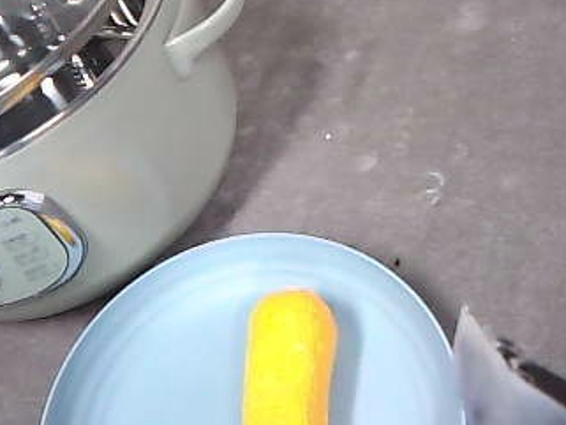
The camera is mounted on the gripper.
foreground pick, point column 468, row 6 vs point column 37, row 339:
point column 37, row 339
proximity winner point column 524, row 13 vs point column 404, row 283:
point column 404, row 283
point column 413, row 291 camera distance (centimetres):
38
point column 32, row 348 camera depth (centimetres):
45
point column 432, row 9 distance from lens (centimetres):
54
point column 37, row 339 / point column 468, row 6 distance (centimetres):
34
